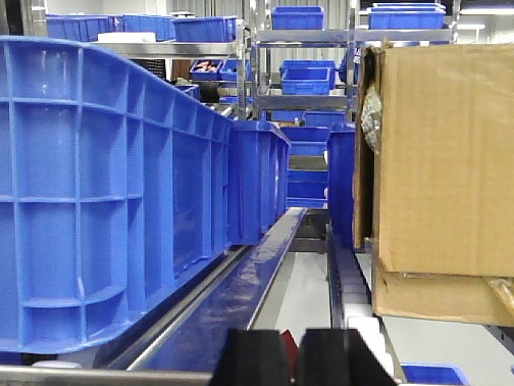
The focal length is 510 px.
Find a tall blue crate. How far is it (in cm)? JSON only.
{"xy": [79, 184], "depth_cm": 26.7}
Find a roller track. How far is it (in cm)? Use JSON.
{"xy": [358, 296], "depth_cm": 44.1}
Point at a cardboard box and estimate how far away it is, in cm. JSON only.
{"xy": [485, 153], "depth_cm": 34.3}
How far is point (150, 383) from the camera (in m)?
0.22
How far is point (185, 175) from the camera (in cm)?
44.5
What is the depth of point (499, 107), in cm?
33.9
